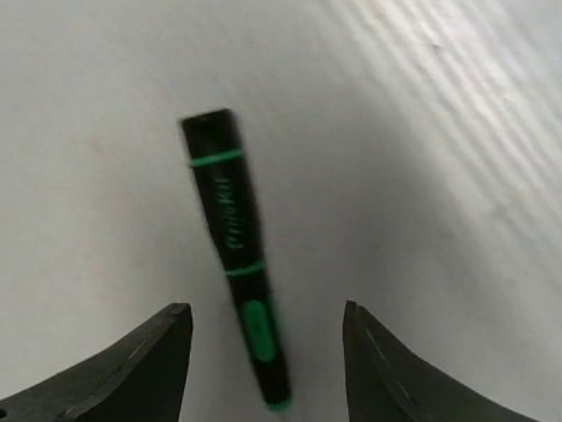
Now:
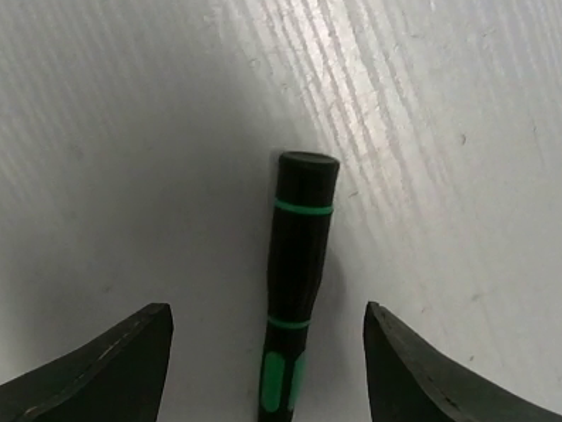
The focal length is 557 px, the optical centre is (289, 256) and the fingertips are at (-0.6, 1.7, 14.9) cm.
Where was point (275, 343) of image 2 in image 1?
[245, 292]
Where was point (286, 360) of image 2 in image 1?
[265, 306]
